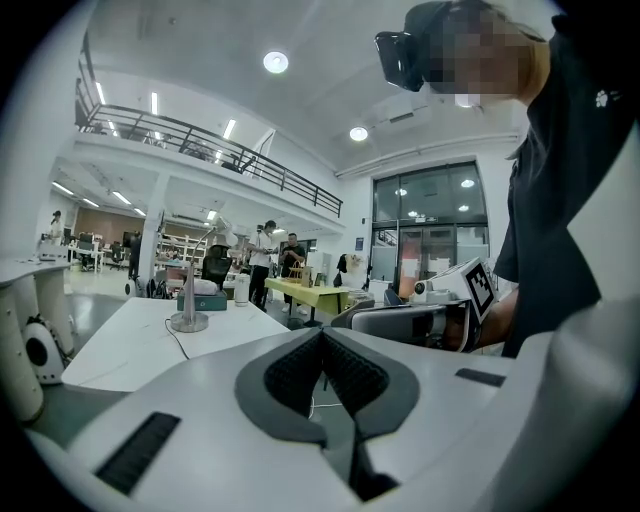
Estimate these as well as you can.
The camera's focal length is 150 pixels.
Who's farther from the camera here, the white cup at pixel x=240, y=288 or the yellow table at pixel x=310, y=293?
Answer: the yellow table
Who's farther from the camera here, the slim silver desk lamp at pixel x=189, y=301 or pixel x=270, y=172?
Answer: pixel x=270, y=172
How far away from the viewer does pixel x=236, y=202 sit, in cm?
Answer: about 340.1 cm
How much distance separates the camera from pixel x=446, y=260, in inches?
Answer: about 134.2 in
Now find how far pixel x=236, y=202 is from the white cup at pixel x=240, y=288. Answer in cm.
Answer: about 343.9 cm
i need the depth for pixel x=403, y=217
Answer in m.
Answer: about 4.360 m
